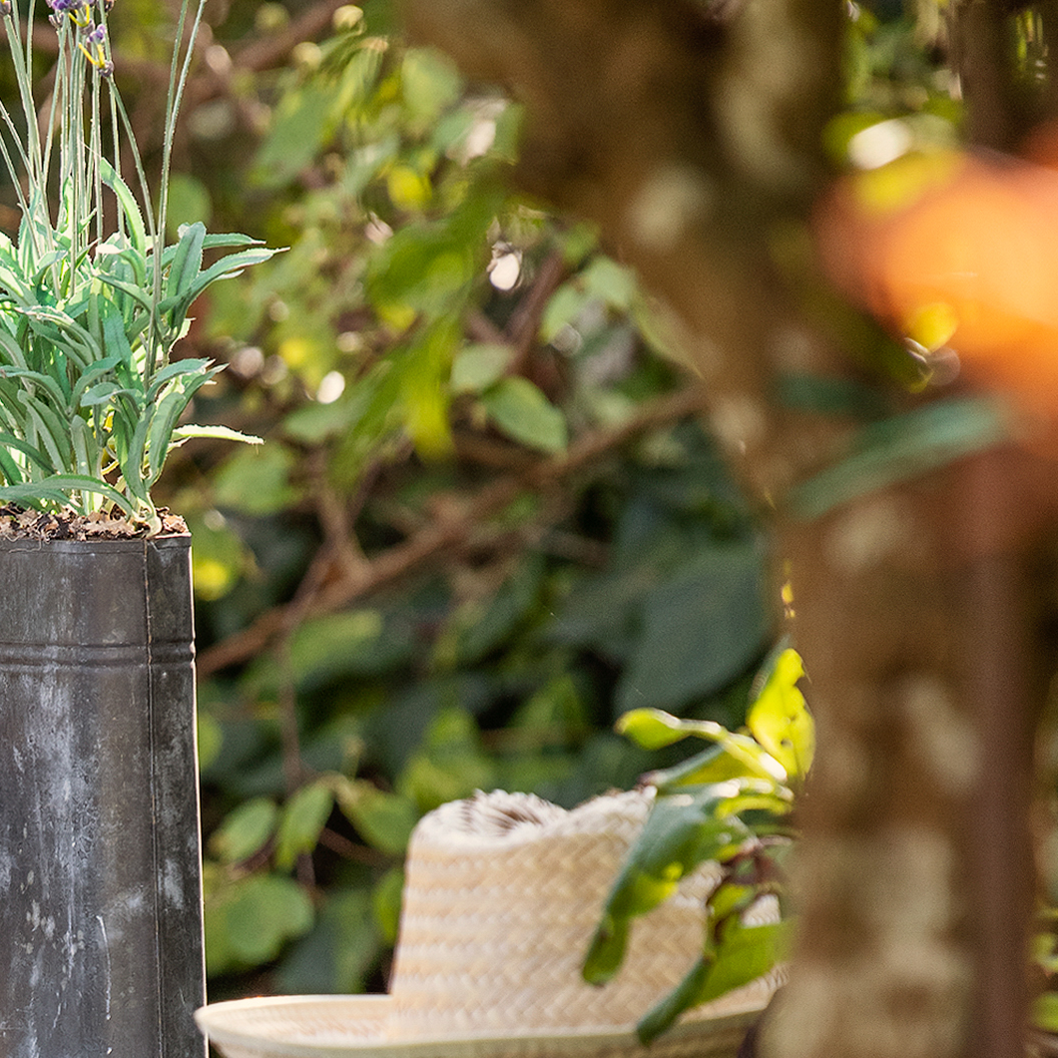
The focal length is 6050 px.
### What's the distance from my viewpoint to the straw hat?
It's roughly 2.92 m from the lens.

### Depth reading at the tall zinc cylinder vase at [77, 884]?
It's 3.28 m away.

